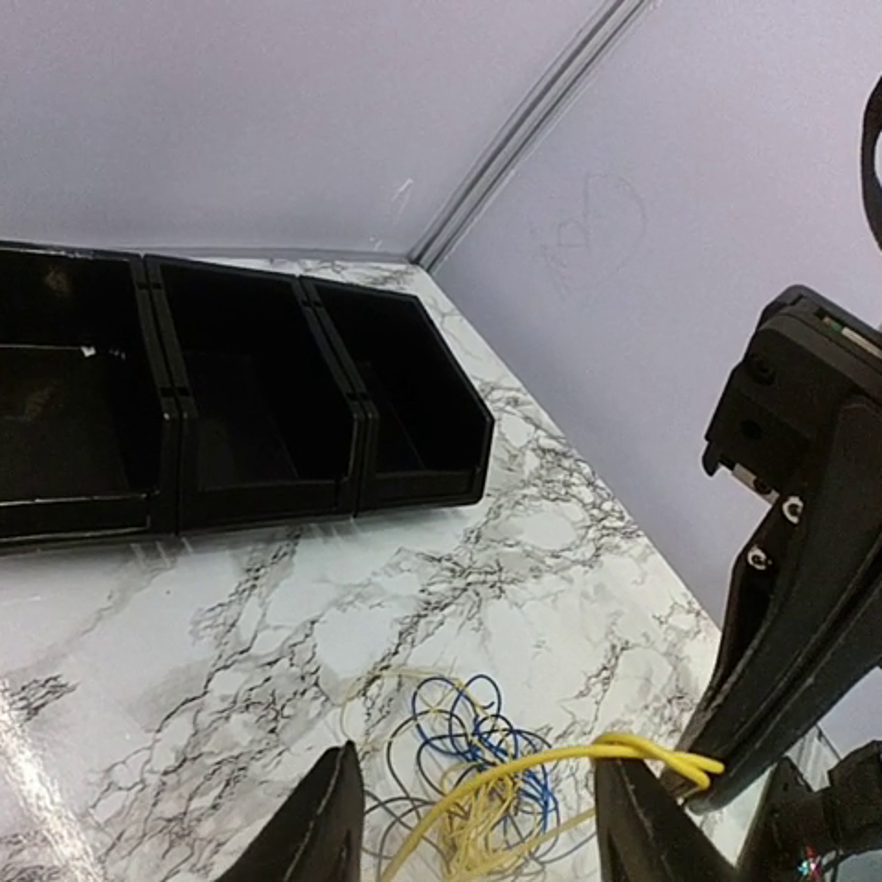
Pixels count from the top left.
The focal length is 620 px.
Gripper's leading side when heading for the marble, camera view: right or left? -> left
Which side of centre, left or right, is the only one the marble is present in? -> left
If this photo were mirrored side-to-side, on which side of centre would the black three-compartment bin near [136, 395] be: right or left? -> right
